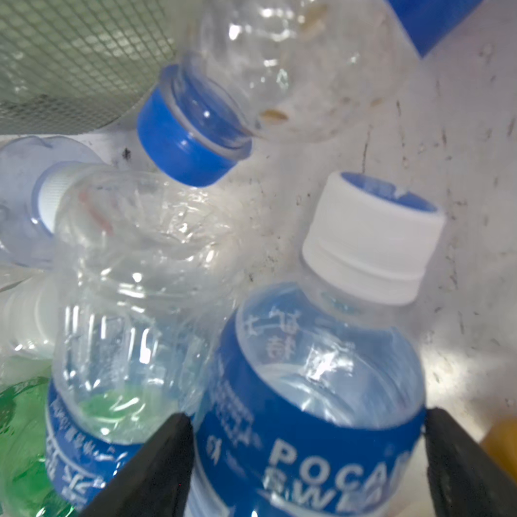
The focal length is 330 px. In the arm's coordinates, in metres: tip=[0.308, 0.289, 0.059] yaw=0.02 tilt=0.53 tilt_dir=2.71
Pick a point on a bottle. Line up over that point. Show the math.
Bottle: pixel (309, 417)
Going straight down, the gripper lands at: (302, 426)
Error right in the image ≈ 0.009 m
Error up in the image ≈ 0.018 m
Image right, in the arm's axes = (cos(yaw), sin(yaw)) = (cos(0.02), sin(0.02)) = (1.000, 0.020)
Image up, in the arm's axes = (-sin(yaw), cos(yaw)) = (-0.020, 1.000)
Move = error right × image right + error up × image up = 0.009 × (1.000, 0.020) + 0.018 × (-0.020, 1.000) = (0.009, 0.018) m
Goal = tip + move = (0.308, 0.289) + (0.009, 0.018) = (0.317, 0.307) m
Distance to move = √(0.009² + 0.018²) = 0.02012 m
Lined up already (within 0.02 m)? 0.02012 ≥ 0.02, so no
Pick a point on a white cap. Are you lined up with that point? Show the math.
White cap: pixel (66, 172)
Going straight down, the gripper lands at: (302, 426)
Error right in the image ≈ -0.112 m
Error up in the image ≈ 0.064 m
Image right, in the arm's axes = (cos(yaw), sin(yaw)) = (cos(0.02), sin(0.02)) = (1.000, 0.020)
Image up, in the arm's axes = (-sin(yaw), cos(yaw)) = (-0.020, 1.000)
Move = error right × image right + error up × image up = -0.112 × (1.000, 0.020) + 0.064 × (-0.020, 1.000) = (-0.113, 0.062) m
Goal = tip + move = (0.308, 0.289) + (-0.113, 0.062) = (0.195, 0.351) m
Distance to move = √((-0.113)² + 0.062²) = 0.129 m
Lined up (within 0.02 m)? 0.129 ≥ 0.02, so no
